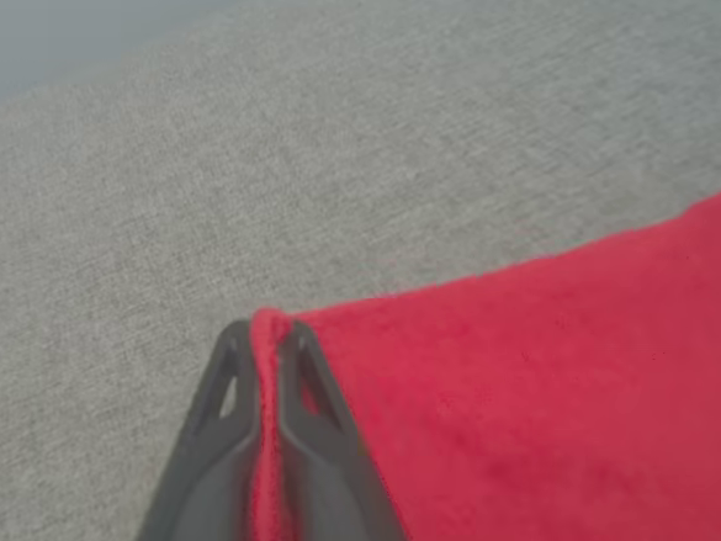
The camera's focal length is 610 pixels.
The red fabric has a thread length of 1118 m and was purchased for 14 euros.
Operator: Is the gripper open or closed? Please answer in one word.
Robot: Closed
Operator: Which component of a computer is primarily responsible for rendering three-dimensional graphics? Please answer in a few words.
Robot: The graphics processing unit
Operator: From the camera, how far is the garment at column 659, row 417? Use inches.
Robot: 4.2 inches
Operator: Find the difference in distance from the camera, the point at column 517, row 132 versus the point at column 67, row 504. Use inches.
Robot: 1.9 inches
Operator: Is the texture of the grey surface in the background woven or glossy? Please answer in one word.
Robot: Woven
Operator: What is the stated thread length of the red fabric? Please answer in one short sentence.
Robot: The thread length of the red fabric is 1118 m.
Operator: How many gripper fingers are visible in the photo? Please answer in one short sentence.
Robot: Two gripper fingers are visible.
